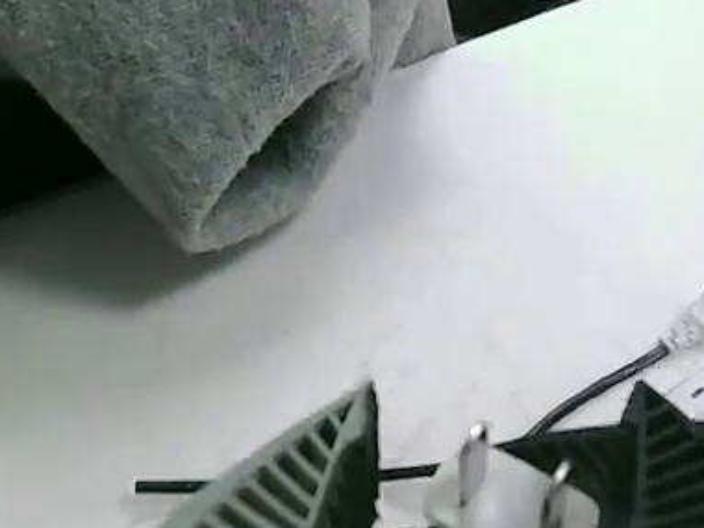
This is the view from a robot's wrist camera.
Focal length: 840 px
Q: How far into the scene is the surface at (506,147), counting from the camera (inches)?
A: 15 inches
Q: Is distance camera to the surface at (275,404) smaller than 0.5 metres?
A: yes
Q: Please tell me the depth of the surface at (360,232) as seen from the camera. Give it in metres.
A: 0.35 metres
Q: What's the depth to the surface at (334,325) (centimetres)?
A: 32 centimetres
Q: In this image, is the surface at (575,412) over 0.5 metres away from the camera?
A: no
